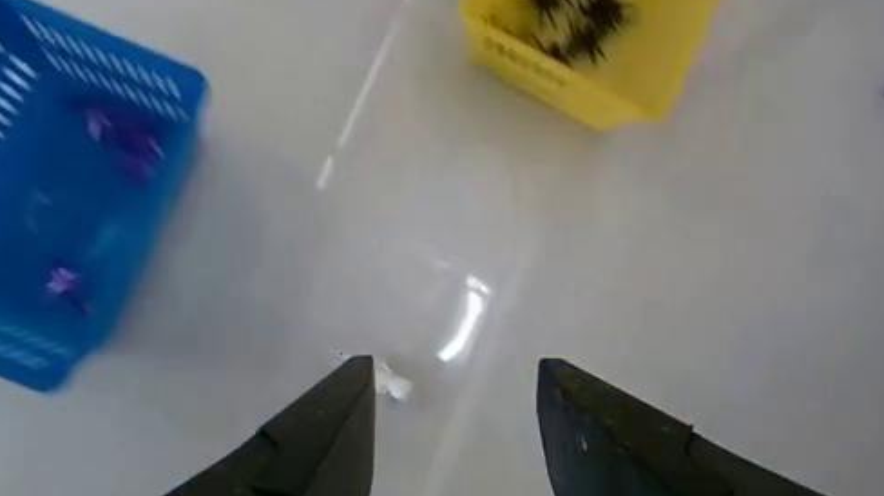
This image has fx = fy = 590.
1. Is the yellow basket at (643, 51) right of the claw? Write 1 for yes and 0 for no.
1
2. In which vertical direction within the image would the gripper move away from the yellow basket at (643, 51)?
Down.
